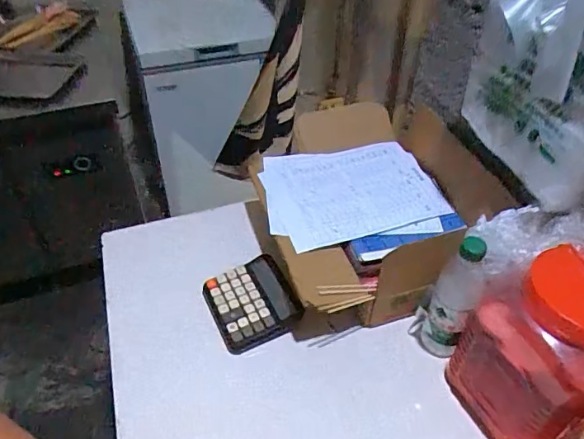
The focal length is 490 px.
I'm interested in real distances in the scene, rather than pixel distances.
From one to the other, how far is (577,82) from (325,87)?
1189mm

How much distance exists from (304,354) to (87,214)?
0.720 meters

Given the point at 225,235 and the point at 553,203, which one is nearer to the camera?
the point at 553,203

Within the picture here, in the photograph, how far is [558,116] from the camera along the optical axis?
1.990 ft

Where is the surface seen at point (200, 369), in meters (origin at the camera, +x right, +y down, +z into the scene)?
(-0.146, 0.238, 0.773)

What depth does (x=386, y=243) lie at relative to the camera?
0.799m

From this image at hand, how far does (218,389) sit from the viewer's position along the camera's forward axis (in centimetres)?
74.6

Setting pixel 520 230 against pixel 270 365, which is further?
pixel 270 365

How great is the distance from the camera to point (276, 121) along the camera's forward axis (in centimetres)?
176.4

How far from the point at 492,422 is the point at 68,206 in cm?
105.9

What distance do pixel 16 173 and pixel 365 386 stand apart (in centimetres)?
111.0

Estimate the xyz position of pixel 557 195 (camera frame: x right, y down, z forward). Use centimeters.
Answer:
(34.8, -3.2, 63.6)

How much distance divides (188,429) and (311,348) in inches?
8.45

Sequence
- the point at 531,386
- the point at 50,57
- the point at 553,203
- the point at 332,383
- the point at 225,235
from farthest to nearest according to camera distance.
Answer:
1. the point at 50,57
2. the point at 225,235
3. the point at 332,383
4. the point at 553,203
5. the point at 531,386

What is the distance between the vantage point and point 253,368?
765 millimetres

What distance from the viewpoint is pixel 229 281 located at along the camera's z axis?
0.824 metres

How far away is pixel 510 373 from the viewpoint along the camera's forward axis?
59.7cm

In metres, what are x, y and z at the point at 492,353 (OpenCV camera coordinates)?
(0.255, 0.170, 0.617)

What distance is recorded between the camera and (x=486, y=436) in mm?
662

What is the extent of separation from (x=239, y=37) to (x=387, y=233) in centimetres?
93.9

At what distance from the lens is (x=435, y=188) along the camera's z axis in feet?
2.831

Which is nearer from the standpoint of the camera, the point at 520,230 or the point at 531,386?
the point at 531,386

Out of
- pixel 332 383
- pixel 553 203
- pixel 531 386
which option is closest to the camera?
pixel 531 386
